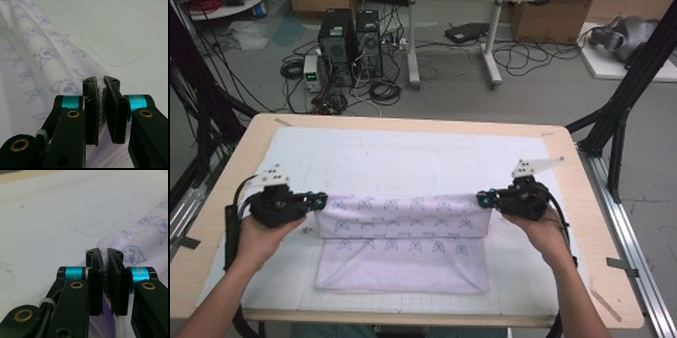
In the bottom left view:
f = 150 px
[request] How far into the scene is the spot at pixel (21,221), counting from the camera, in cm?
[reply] approximately 26.3 cm
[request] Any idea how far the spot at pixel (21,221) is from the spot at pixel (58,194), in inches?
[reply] approximately 4.5 in
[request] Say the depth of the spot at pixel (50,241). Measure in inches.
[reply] approximately 9.6 in
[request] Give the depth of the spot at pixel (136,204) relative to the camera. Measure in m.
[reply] approximately 0.360 m
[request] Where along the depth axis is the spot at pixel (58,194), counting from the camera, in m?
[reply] approximately 0.333 m
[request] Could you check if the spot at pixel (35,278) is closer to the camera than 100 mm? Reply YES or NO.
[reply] NO
